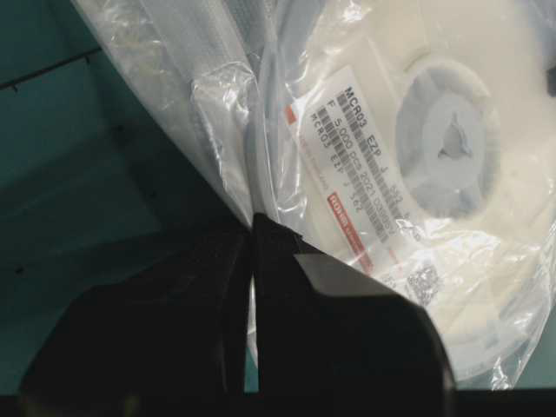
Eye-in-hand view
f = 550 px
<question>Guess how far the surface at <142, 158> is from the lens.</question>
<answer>12.8 centimeters.</answer>
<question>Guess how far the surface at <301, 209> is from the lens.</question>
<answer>16.8 centimeters.</answer>
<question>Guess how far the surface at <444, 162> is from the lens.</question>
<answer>19.1 centimeters.</answer>
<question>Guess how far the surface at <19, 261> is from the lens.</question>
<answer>11.3 centimeters.</answer>
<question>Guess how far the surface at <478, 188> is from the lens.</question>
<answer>19.9 centimeters.</answer>
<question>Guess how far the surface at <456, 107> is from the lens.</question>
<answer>19.3 centimeters.</answer>
